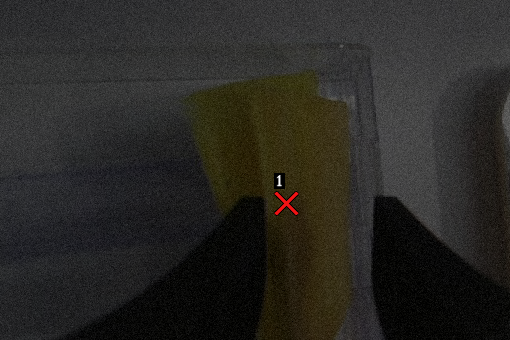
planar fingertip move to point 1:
Left 0.3 in, then up 0.1 in.
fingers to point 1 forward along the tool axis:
0.4 in.
